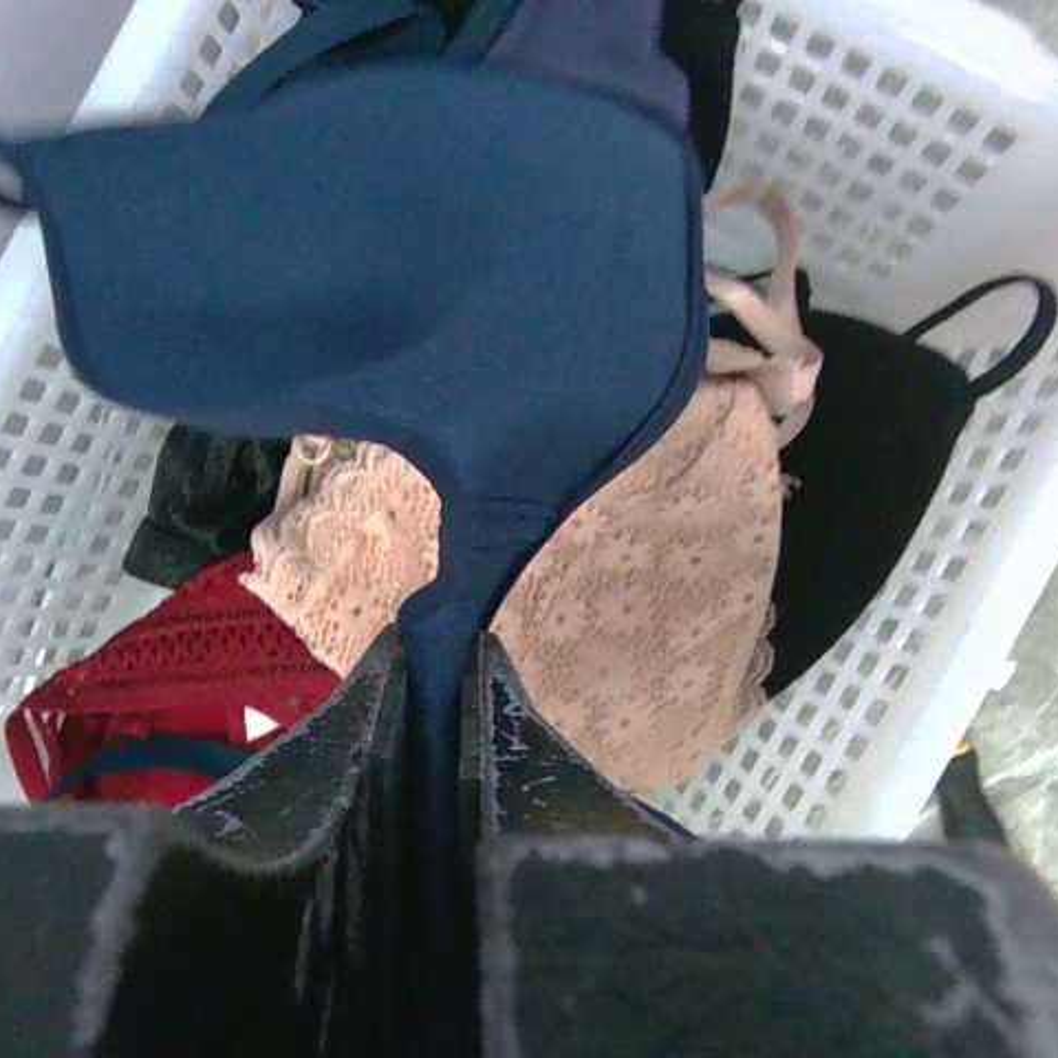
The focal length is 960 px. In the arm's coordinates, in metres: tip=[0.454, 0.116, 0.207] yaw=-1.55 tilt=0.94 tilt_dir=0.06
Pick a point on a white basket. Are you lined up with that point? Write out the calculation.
White basket: at (973, 166)
Where the gripper would land if it went straight down: (502, 610)
Error right in the image ≈ 0.130 m
Error up in the image ≈ 0.121 m
Image right, in the arm's axes = (cos(yaw), sin(yaw)) = (cos(-1.55), sin(-1.55)) = (0.021, -1.000)
Image up, in the arm's axes = (-sin(yaw), cos(yaw)) = (1.000, 0.021)
Move = error right × image right + error up × image up = 0.130 × (0.021, -1.000) + 0.121 × (1.000, 0.021) = (0.124, -0.127) m
Target = tip + move = (0.454, 0.116) + (0.124, -0.127) = (0.578, -0.011) m
Distance to move = √(0.124² + (-0.127)²) = 0.177 m
Lined up (within 0.02 m)? 0.177 ≥ 0.02, so no
